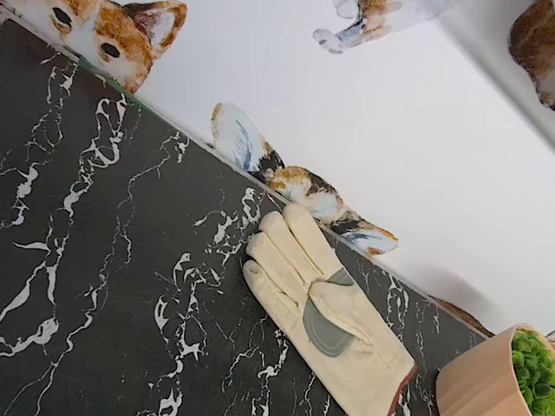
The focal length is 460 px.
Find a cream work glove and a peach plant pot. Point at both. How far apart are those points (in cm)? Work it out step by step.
Cream work glove: at (315, 302), depth ≈ 50.5 cm
Peach plant pot: at (481, 403), depth ≈ 52.2 cm
Difference across the image ≈ 21.6 cm
Depth difference = 52.2 - 50.5 = 1.7 cm
Distance = √(difference across the image² + depth difference²) = √(21.6² + 1.7²) = 21.7 cm
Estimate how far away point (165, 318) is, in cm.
39.9
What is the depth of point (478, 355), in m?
0.560
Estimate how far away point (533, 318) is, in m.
0.741
